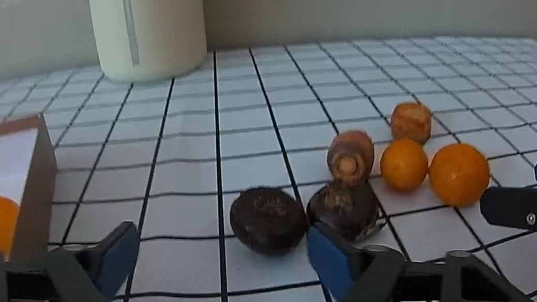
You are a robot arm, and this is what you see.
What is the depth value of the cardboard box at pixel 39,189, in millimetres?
About 211 millimetres

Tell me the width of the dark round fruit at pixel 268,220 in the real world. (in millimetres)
About 39 millimetres

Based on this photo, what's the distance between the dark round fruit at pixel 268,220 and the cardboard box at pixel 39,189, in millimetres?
About 135 millimetres

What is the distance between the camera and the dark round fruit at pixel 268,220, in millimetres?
About 180 millimetres

